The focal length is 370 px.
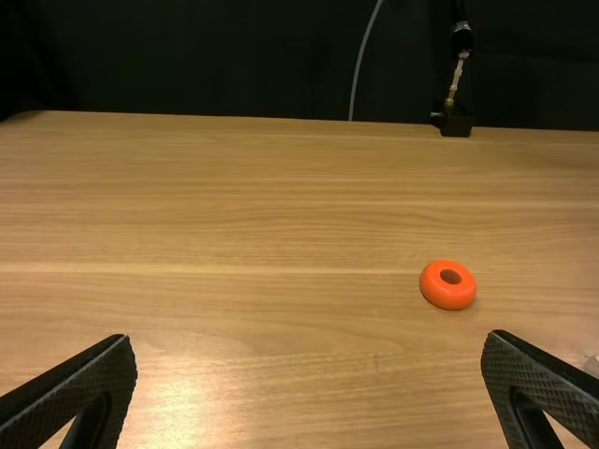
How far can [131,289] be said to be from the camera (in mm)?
284

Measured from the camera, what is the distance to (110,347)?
74 mm

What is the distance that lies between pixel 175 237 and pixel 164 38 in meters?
0.418

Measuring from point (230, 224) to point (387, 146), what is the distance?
27.9 centimetres

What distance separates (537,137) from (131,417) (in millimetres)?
667

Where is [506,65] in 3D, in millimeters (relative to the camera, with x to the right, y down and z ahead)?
(376, -289, 669)

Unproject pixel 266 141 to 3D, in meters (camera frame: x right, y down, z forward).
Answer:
(-0.051, -0.114, 0.518)

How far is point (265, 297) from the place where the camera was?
28.5 cm

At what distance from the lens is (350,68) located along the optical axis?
64.1cm

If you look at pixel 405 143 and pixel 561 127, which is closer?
pixel 405 143

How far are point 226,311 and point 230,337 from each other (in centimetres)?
2.3

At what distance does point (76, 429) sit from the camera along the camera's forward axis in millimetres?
63

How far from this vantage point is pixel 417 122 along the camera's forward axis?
2.275 feet

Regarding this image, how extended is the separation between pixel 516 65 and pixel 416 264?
1.822ft

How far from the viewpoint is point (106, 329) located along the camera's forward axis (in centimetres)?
25.3

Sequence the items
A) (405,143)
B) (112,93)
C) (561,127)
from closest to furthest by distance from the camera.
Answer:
1. (405,143)
2. (112,93)
3. (561,127)

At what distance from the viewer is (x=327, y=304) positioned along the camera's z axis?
283mm

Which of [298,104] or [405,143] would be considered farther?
[298,104]

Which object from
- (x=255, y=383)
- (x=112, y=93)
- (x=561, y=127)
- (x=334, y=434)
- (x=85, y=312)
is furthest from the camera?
(x=561, y=127)

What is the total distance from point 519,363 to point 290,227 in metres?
0.297

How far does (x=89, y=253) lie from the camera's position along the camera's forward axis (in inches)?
12.30

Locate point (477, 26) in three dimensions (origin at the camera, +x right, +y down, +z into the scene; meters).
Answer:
(0.306, -0.343, 0.633)

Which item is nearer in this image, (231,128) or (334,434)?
(334,434)
